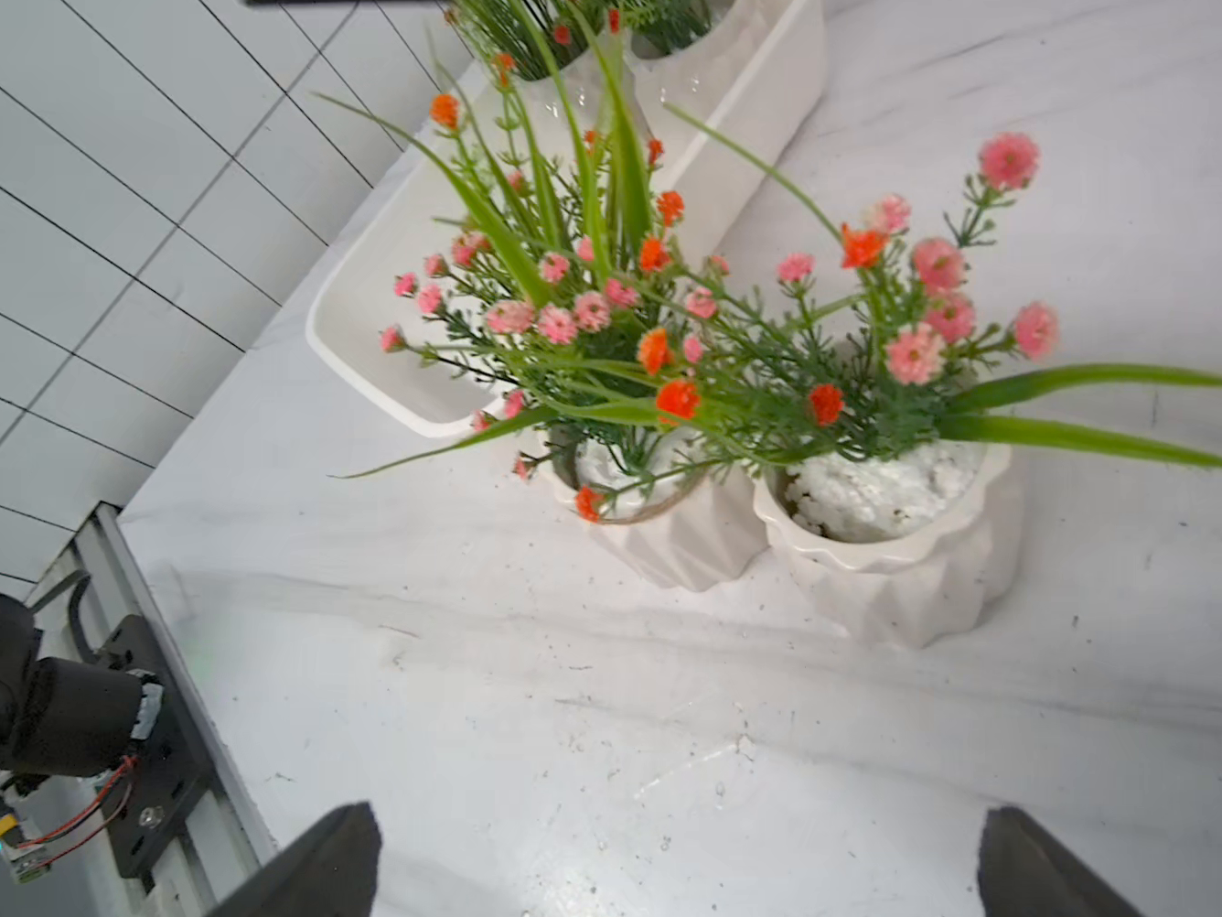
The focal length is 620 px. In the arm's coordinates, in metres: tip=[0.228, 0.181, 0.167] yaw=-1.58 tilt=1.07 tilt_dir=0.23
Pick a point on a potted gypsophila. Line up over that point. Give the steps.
Potted gypsophila: at (550, 209)
Going straight down, the gripper lands at: (848, 876)
Gap right in the image: about -0.050 m
Gap up in the image: about 0.176 m
Image right, in the arm's axes = (cos(yaw), sin(yaw)) = (cos(-1.58), sin(-1.58)) = (-0.009, -1.000)
Image up, in the arm's axes = (-sin(yaw), cos(yaw)) = (1.000, -0.009)
Move = gap right * image right + gap up * image up = -0.050 * (-0.009, -1.000) + 0.176 * (1.000, -0.009) = (0.176, 0.048) m
New position = tip + move = (0.228, 0.181) + (0.176, 0.048) = (0.404, 0.229) m
Distance to move = sqrt(0.176^2 + 0.048^2) = 0.182 m
Lined up before the move (within 0.02 m)? 0.182 >= 0.02, so no
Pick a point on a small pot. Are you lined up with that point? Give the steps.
Small pot: at (904, 590)
Going straight down, the gripper lands at: (848, 876)
Gap right in the image: about 0.036 m
Gap up in the image: about 0.068 m
Image right, in the arm's axes = (cos(yaw), sin(yaw)) = (cos(-1.58), sin(-1.58)) = (-0.009, -1.000)
Image up, in the arm's axes = (-sin(yaw), cos(yaw)) = (1.000, -0.009)
Move = gap right * image right + gap up * image up = 0.036 * (-0.009, -1.000) + 0.068 * (1.000, -0.009) = (0.068, -0.037) m
New position = tip + move = (0.228, 0.181) + (0.068, -0.037) = (0.296, 0.144) m
Distance to move = sqrt(0.068^2 + (-0.037)^2) = 0.077 m
Lined up (within 0.02 m)? 0.077 >= 0.02, so no
